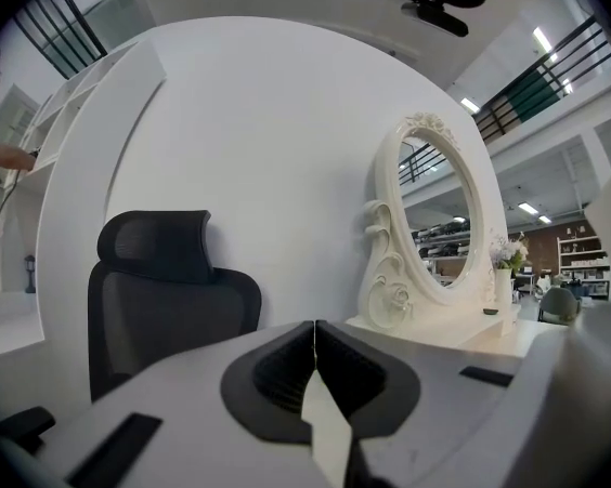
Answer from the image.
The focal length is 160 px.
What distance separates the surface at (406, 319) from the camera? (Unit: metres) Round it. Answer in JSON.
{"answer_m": 0.36}

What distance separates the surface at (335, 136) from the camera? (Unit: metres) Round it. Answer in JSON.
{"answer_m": 0.49}

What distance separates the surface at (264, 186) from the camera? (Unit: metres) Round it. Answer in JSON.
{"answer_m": 0.44}

